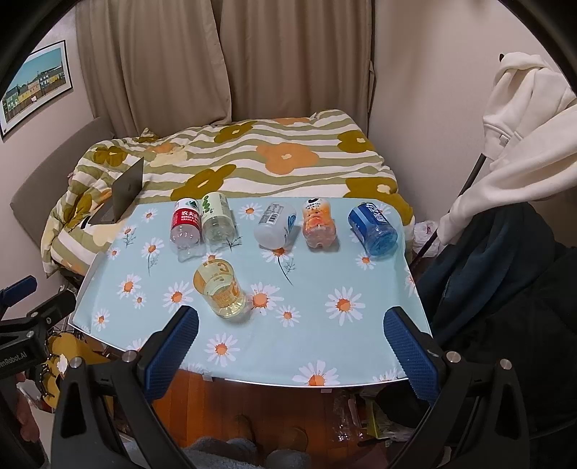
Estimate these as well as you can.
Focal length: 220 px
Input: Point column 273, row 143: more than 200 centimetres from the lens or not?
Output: no
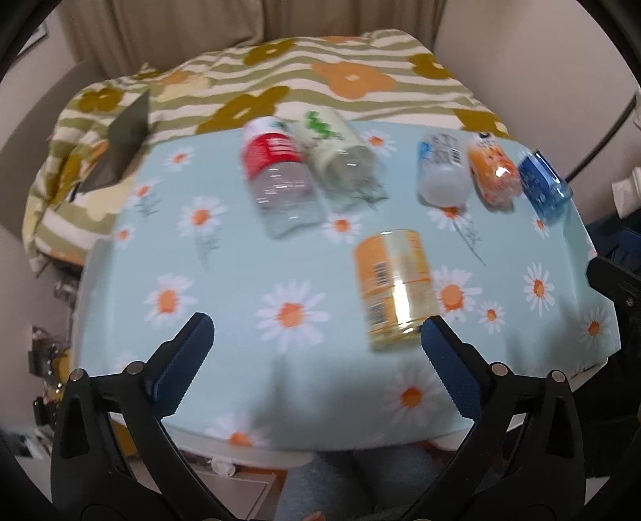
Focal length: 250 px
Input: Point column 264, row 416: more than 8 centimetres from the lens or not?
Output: yes
